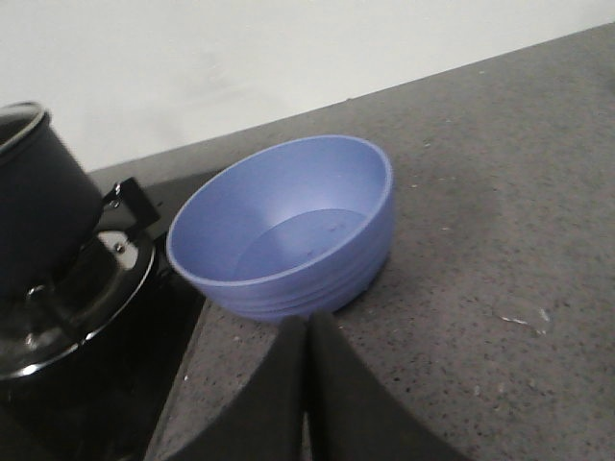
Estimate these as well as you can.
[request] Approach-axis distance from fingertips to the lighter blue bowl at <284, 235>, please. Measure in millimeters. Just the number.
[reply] 234
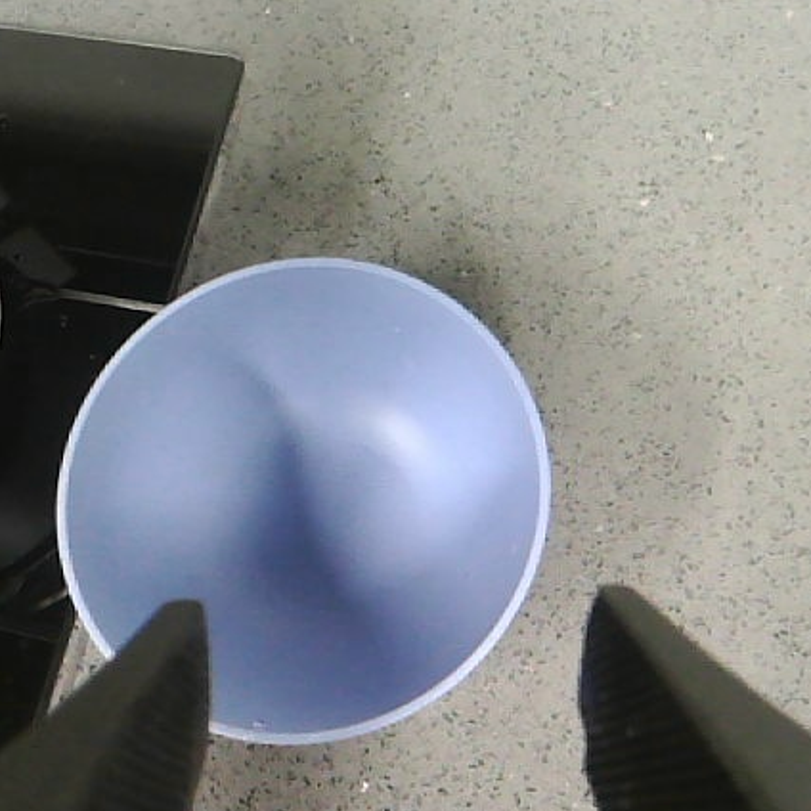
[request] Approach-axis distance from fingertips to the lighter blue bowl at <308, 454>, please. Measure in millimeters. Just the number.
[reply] 223
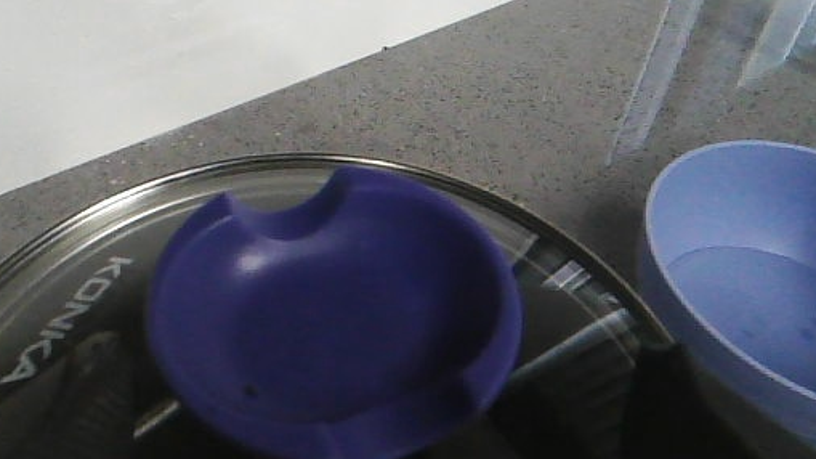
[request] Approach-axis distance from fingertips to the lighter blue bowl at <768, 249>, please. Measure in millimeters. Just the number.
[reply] 250
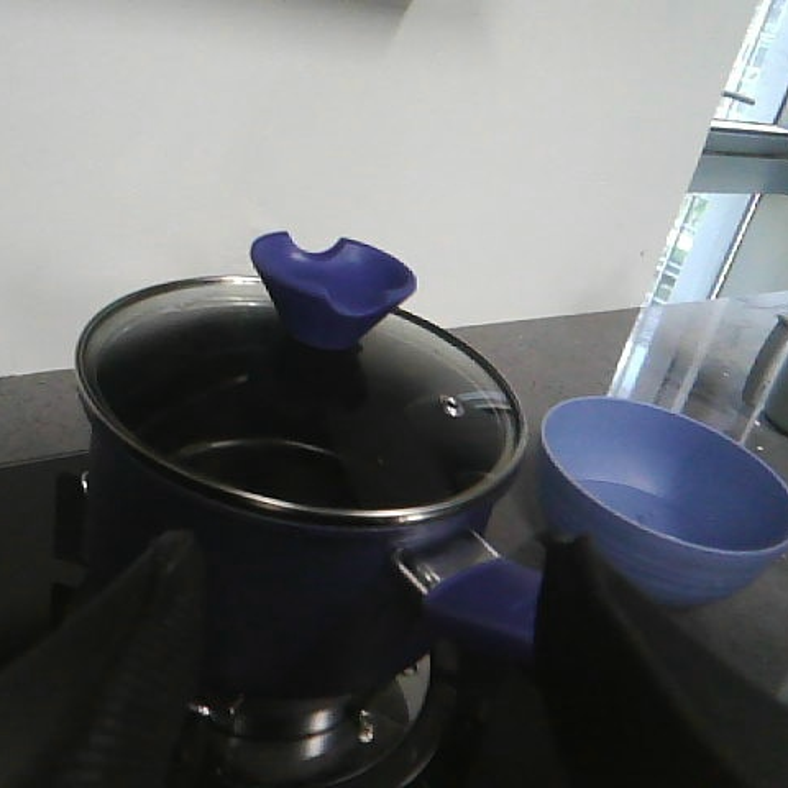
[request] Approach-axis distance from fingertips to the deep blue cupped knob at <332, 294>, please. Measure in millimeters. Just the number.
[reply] 168
